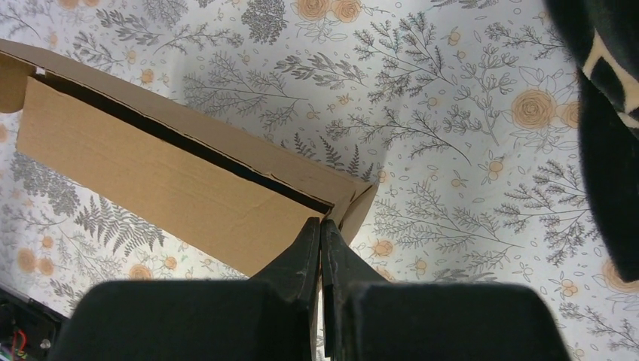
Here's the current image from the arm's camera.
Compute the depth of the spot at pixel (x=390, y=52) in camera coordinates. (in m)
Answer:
0.353m
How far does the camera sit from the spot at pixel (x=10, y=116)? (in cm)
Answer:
49.4cm
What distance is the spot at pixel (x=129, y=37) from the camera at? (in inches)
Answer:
17.0in
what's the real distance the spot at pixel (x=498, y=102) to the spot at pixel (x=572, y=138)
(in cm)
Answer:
7.8cm
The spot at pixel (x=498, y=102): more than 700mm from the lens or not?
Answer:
nope
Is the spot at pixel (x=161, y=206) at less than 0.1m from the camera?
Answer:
nope
